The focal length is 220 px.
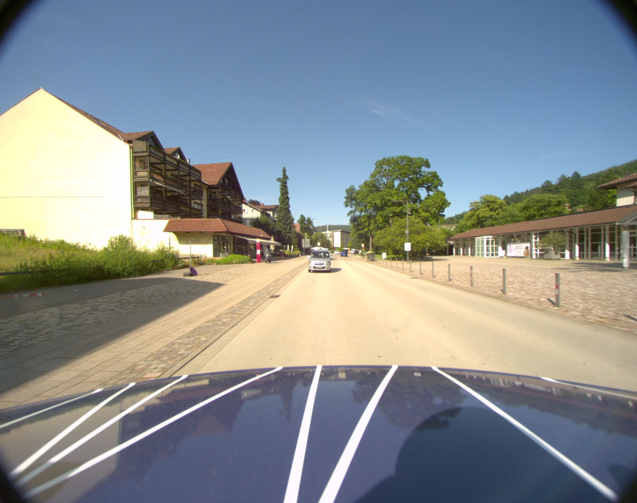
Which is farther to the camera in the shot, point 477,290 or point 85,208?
point 85,208

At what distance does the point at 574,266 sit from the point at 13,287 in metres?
31.0

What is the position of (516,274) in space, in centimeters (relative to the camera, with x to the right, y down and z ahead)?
(1140, 119, 1294)

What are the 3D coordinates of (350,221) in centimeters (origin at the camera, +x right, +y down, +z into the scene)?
(872, -925, 6341)

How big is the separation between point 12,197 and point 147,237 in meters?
14.1

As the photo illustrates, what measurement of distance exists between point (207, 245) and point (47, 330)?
67.0ft

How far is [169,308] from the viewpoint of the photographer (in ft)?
22.0

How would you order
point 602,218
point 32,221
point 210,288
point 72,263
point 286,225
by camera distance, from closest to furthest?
1. point 210,288
2. point 72,263
3. point 602,218
4. point 32,221
5. point 286,225

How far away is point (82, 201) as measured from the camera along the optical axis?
23.5 metres

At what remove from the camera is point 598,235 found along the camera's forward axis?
2200 cm

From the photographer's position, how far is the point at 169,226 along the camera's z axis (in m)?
23.3

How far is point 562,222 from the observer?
2379 cm

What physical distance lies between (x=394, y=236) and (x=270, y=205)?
4228 cm

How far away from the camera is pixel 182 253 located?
24.0 m

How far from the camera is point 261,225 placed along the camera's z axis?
52.2 metres

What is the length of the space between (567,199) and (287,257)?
99.3 metres

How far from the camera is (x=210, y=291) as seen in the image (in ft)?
30.5

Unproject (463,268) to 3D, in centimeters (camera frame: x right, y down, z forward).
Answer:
(1100, 113, 1711)

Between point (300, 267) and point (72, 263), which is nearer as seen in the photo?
point (72, 263)

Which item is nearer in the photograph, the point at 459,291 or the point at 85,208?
the point at 459,291

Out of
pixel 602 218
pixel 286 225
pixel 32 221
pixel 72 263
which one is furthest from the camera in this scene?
pixel 286 225

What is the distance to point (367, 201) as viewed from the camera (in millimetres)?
44374

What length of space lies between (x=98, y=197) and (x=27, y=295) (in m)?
20.4
